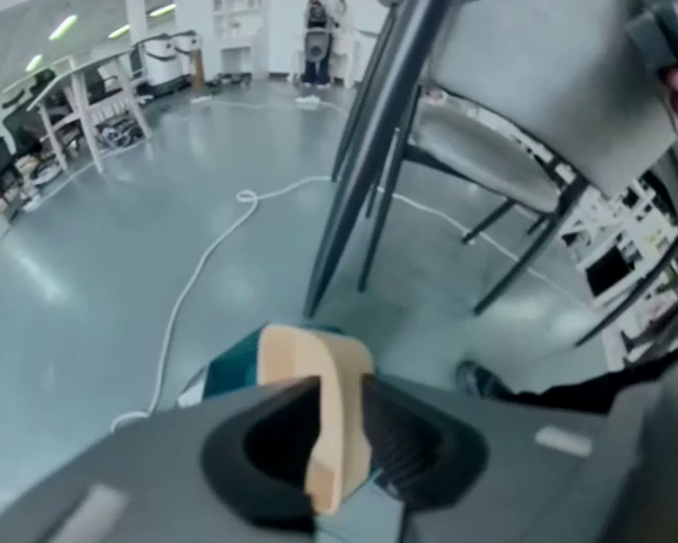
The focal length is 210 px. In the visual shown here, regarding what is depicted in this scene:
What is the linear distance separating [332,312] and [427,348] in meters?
0.29

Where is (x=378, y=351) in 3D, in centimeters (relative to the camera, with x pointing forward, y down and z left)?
(51.6, 21.0, -10.5)

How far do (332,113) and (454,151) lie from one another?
1767 millimetres

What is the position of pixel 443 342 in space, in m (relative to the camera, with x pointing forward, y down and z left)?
(0.547, 0.208, -0.305)

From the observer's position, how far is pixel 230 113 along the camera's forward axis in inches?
56.53

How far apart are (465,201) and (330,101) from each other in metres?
1.87

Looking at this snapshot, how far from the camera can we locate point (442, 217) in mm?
876

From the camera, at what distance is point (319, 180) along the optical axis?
900mm

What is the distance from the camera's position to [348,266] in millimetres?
660

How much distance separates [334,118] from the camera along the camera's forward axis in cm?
148.1

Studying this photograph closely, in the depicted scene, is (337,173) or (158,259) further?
(337,173)

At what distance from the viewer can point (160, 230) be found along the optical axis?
0.65m

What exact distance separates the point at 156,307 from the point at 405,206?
100.1 cm

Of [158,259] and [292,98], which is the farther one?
[292,98]

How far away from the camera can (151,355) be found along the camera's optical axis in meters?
0.42

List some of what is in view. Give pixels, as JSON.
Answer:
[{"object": "bin", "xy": [223, 369]}]

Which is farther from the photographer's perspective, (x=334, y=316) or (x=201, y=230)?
(x=201, y=230)

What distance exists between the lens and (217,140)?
1.10m
